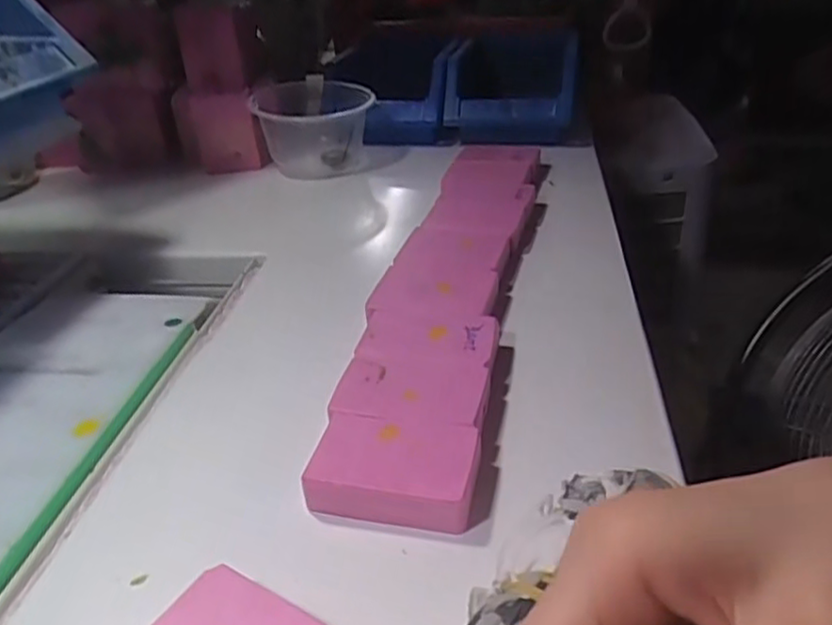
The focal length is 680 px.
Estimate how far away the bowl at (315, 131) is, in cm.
63.5
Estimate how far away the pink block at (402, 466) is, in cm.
29.1
